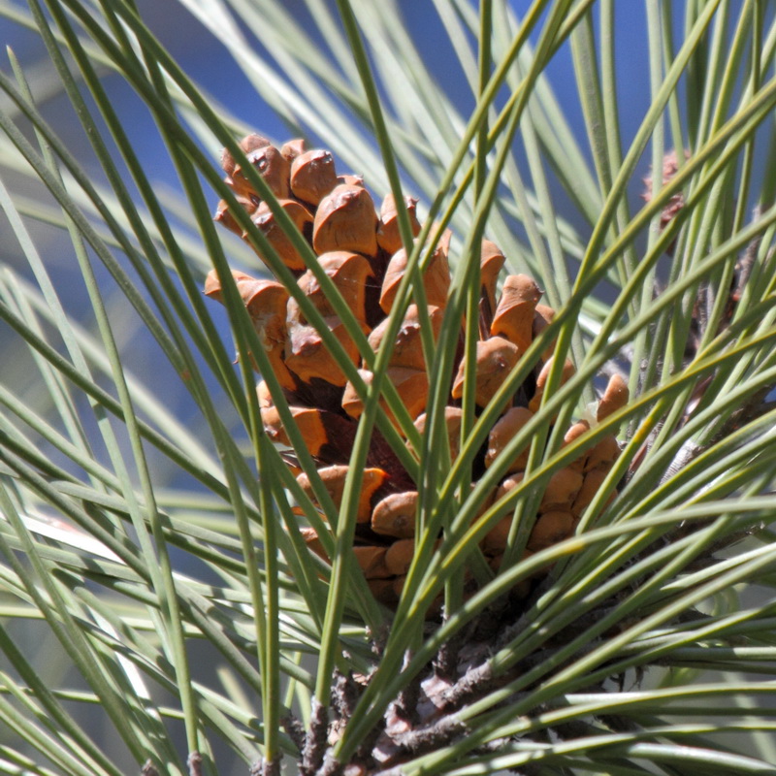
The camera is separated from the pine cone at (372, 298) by 244 mm.
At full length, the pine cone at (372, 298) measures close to 90 mm.
